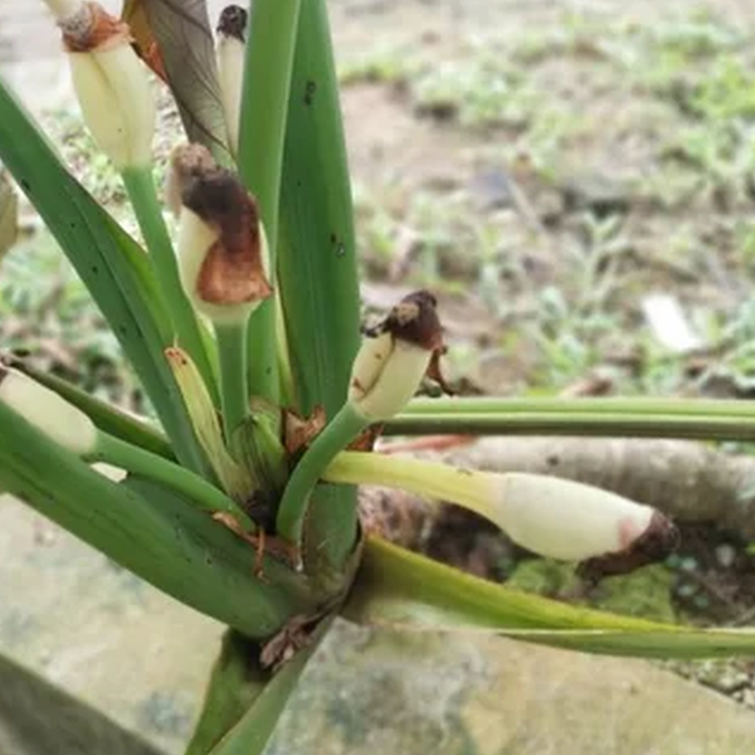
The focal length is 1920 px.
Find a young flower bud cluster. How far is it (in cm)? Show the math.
Location: (532, 510)
Opposite edges: (337, 458), (672, 548)
Size in pixels = √((672 − 337)² + (548 − 458)²) = 347 px
True size ≈ 12.0 cm
Distance from the camera = focal length × true size ÷ size in pixels = 1920 × 12.0 ÷ 347 = 66.4 cm
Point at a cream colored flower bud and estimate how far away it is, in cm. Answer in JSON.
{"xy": [98, 65], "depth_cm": 69.1}
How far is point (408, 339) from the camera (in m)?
0.639
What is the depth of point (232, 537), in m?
0.783
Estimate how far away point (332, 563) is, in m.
0.815
